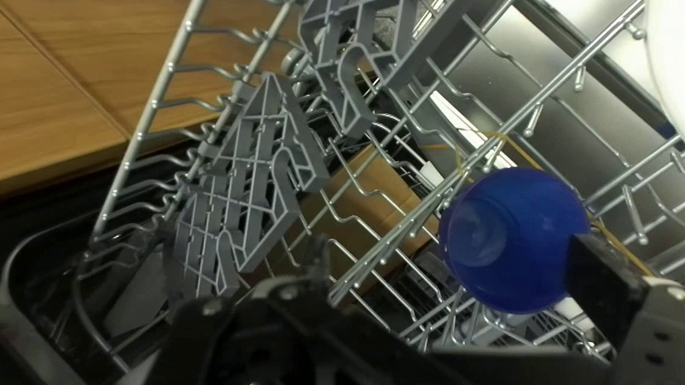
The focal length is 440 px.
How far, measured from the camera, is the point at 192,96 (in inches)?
16.51

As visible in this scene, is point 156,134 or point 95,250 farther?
point 156,134

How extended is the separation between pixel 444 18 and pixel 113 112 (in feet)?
0.953

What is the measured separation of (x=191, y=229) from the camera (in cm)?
30.7

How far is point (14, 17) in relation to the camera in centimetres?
35.9

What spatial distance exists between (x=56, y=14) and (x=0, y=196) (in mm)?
203

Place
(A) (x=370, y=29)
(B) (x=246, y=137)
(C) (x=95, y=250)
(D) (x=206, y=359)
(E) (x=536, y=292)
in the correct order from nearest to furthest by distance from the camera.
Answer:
1. (D) (x=206, y=359)
2. (A) (x=370, y=29)
3. (E) (x=536, y=292)
4. (B) (x=246, y=137)
5. (C) (x=95, y=250)

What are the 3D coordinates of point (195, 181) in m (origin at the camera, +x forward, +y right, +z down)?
(0.308, -0.101, -0.008)

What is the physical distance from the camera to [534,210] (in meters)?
0.224

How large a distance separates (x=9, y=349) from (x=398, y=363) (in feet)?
0.750

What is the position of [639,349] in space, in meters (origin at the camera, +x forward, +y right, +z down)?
(0.085, 0.059, 0.031)

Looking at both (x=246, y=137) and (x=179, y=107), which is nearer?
(x=246, y=137)

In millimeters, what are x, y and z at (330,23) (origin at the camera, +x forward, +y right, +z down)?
(206, -5, -79)

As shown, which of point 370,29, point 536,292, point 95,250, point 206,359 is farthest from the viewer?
point 95,250

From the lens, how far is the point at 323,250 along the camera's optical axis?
0.143 meters

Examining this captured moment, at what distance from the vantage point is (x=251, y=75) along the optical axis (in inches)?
9.89

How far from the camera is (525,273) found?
0.742 feet

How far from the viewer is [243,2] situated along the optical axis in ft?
2.084

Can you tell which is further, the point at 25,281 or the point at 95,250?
the point at 95,250

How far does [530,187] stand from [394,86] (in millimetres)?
106

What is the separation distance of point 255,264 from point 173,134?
0.181m

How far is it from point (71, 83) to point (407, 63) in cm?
29.5

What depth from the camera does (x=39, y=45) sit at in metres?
0.354
